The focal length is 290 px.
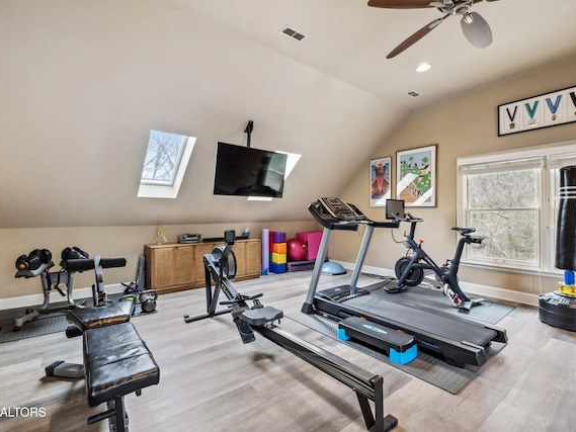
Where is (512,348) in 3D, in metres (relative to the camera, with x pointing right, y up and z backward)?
(2.19, -1.30, -2.89)

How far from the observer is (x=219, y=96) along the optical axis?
12.3 feet

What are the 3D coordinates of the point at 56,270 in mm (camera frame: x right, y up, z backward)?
(-3520, -829, -4235)

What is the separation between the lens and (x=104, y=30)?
2677 mm

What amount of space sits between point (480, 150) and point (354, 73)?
2.43 meters

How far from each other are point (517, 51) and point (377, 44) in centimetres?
179

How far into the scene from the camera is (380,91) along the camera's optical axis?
15.5 feet

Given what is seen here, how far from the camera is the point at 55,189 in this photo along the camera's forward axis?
12.4ft

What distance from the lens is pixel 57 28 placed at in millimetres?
2513

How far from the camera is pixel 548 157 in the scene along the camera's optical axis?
4.08m

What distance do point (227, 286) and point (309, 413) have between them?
5.29 feet

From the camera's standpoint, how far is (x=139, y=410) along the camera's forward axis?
1.90 metres

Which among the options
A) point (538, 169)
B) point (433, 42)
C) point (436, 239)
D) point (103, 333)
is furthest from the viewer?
point (436, 239)

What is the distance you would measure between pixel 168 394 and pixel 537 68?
5.82m

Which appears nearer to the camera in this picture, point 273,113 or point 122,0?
point 122,0

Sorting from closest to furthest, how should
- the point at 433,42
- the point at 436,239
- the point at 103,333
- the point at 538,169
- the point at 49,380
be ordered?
the point at 103,333 < the point at 49,380 < the point at 433,42 < the point at 538,169 < the point at 436,239

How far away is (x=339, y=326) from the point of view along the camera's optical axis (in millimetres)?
3025

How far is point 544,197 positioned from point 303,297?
3.69m

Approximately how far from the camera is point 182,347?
279 centimetres

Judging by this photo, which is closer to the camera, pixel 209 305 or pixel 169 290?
pixel 209 305

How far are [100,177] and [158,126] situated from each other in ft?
3.67

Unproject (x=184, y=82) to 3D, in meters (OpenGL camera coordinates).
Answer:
(-1.25, 1.61, -3.41)

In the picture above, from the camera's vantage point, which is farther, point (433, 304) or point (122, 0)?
point (433, 304)
